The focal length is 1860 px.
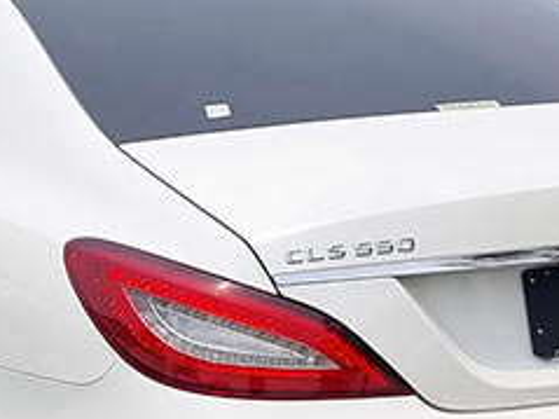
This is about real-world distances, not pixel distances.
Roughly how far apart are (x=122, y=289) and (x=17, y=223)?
41 centimetres

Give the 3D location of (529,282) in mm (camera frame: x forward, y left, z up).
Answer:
(3536, -475, -138)

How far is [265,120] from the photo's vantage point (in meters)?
3.89

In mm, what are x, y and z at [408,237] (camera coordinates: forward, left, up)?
(3437, -237, -52)

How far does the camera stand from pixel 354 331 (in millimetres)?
3384

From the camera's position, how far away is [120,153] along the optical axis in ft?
12.3

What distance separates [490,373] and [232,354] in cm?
49

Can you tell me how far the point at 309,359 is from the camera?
3.37 metres

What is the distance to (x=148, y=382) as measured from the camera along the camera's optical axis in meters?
3.39

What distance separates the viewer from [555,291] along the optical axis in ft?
11.7

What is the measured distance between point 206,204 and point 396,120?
22.4 inches

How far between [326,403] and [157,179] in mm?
585

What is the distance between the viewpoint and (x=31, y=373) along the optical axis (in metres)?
3.61

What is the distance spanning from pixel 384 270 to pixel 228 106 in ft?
2.33

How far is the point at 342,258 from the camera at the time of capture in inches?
134

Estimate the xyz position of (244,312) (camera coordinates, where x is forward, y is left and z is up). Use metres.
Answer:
(3.37, 0.06, -0.19)

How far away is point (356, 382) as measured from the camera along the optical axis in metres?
3.38

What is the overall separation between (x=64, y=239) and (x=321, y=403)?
0.62m
